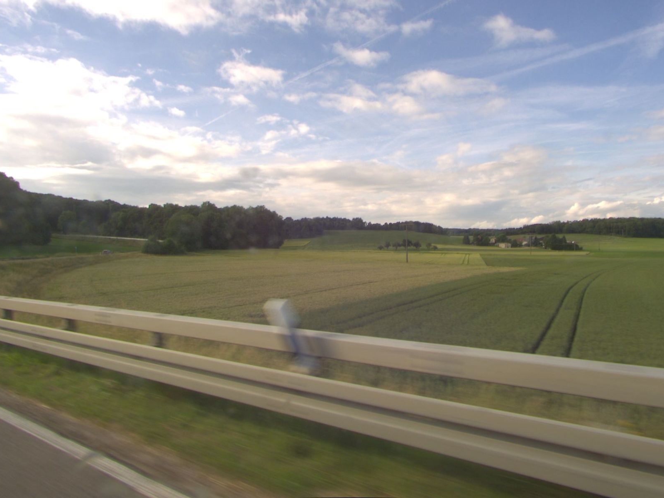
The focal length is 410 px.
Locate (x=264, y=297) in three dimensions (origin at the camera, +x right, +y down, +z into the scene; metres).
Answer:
(-8.67, 5.96, 52.53)

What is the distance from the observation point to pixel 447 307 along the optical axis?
42246 millimetres

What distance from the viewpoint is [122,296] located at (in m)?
51.7

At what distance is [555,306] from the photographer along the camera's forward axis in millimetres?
43983

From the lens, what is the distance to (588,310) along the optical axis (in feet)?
137

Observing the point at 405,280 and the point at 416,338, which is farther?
the point at 405,280

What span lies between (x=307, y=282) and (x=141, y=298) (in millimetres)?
25419

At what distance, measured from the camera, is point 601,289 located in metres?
57.3

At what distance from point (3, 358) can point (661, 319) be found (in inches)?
1834

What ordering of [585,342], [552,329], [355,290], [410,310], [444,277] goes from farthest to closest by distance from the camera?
[444,277] → [355,290] → [410,310] → [552,329] → [585,342]

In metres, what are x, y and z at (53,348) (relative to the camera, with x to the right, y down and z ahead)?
(-3.42, 1.18, 5.14)

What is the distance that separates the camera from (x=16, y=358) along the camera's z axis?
609 centimetres

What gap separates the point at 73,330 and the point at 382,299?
4407 cm

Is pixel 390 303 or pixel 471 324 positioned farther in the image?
pixel 390 303

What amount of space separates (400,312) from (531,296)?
21212 millimetres

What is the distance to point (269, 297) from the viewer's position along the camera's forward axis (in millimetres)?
52709

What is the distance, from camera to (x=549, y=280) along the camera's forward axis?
74.3 metres

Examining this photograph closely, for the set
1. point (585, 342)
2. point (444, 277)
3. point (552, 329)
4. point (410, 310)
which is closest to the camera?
point (585, 342)

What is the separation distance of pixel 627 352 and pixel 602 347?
170 centimetres

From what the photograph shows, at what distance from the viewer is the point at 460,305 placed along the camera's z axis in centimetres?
4350

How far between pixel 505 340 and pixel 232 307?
92.5 ft

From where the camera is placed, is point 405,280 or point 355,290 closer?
point 355,290

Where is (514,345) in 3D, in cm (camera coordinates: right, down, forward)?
(1251, 639, 2734)
